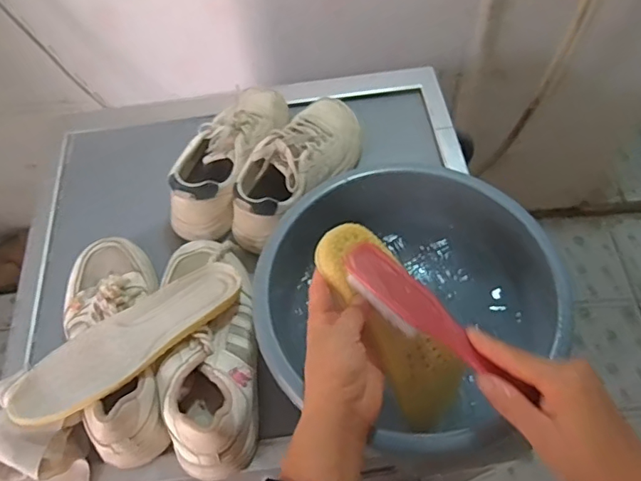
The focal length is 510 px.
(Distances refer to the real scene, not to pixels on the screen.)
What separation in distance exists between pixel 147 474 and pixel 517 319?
1.383 ft

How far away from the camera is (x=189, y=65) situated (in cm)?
106.6

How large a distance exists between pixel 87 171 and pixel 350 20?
590mm

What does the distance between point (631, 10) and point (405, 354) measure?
112.6 centimetres

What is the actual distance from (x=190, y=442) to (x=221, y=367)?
0.07 m

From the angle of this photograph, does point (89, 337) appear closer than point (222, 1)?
Yes

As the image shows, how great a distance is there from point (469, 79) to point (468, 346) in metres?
0.84

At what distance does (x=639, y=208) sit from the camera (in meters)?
1.59

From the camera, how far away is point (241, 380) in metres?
0.50

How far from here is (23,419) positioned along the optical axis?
1.541ft

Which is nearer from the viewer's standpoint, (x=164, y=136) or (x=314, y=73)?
(x=164, y=136)

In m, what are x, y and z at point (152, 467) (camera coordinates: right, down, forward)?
(-0.177, 0.239, 0.536)

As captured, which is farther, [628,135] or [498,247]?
[628,135]

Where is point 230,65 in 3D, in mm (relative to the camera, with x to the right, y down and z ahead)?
(-187, -364, 1060)

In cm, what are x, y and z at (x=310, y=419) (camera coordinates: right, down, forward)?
(-0.7, 13.4, 38.3)

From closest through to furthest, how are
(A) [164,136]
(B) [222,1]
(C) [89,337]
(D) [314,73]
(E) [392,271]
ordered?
(E) [392,271]
(C) [89,337]
(A) [164,136]
(B) [222,1]
(D) [314,73]

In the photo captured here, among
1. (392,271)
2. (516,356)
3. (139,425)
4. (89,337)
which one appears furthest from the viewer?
(89,337)

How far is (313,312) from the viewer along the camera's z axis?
441 millimetres

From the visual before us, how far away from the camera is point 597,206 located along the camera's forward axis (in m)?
1.60

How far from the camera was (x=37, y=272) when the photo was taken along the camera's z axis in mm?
653

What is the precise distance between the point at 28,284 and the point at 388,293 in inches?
18.79

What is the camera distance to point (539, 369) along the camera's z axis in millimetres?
369

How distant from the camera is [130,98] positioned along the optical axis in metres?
1.11
